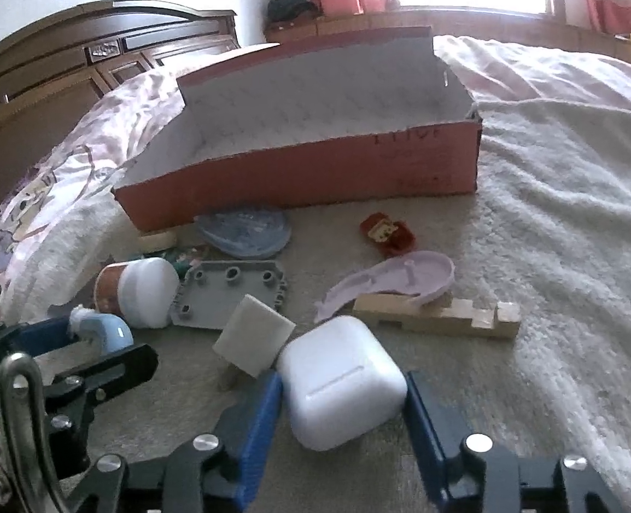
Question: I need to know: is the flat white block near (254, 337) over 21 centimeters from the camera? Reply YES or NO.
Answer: NO

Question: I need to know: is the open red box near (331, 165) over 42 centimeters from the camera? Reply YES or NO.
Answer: NO

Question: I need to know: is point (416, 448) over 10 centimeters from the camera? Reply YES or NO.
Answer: NO

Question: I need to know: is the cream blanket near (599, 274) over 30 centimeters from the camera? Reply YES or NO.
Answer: NO

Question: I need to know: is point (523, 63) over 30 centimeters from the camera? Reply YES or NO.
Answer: YES

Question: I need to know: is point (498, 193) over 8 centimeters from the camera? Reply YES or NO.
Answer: YES

